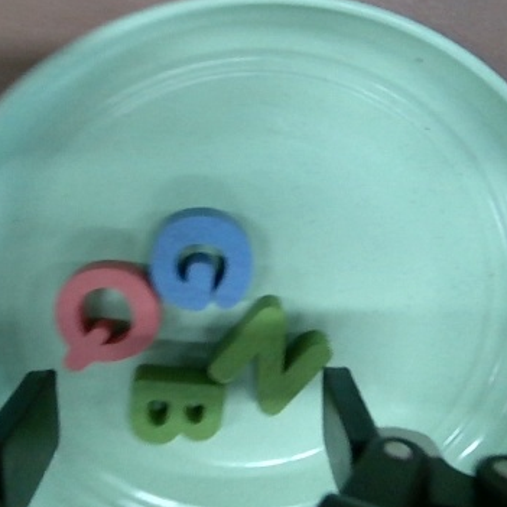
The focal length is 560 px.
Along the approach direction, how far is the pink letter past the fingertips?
12 mm
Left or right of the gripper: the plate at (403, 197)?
right
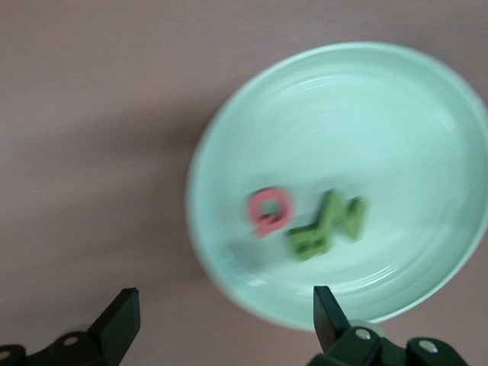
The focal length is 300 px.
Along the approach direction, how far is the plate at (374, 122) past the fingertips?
42 mm
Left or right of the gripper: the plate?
right
